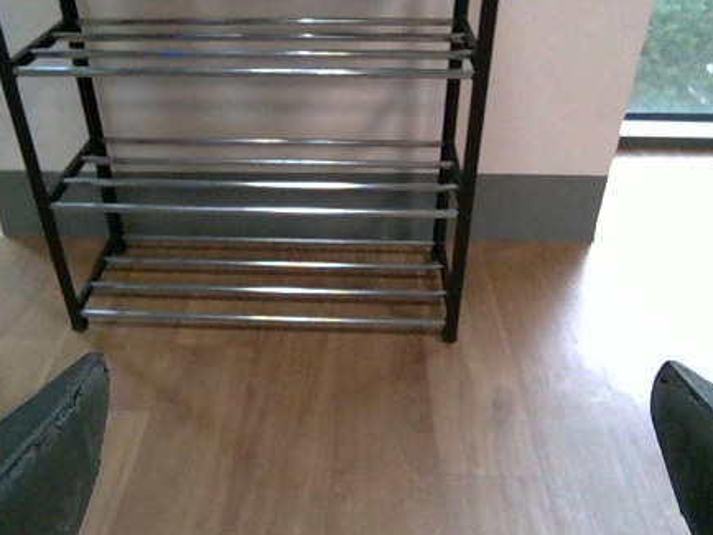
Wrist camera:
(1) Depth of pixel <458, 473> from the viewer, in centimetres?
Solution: 70.3 centimetres
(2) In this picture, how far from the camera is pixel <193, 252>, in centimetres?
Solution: 102.6 centimetres
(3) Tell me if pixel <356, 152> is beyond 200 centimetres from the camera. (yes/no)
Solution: No
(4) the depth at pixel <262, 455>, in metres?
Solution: 0.719 metres
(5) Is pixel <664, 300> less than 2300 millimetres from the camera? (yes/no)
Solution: Yes
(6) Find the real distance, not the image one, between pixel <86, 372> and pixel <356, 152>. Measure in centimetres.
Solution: 91.5 centimetres
